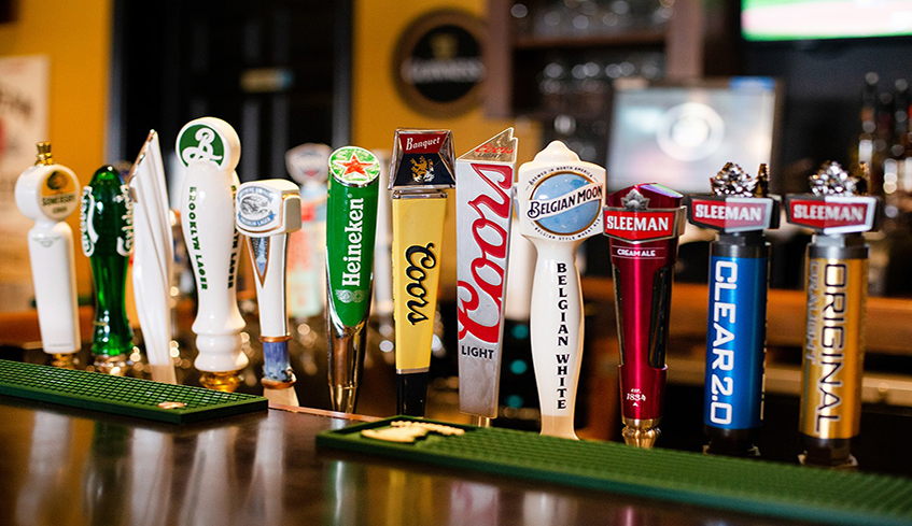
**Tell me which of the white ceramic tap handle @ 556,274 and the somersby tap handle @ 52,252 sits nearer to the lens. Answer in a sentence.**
The white ceramic tap handle is in front.

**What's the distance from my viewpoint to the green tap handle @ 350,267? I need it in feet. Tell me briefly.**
About 5.1 ft from the camera.

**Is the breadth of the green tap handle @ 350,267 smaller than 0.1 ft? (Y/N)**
N

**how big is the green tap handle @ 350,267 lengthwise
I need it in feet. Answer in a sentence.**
It comes to about 0.9 ft.

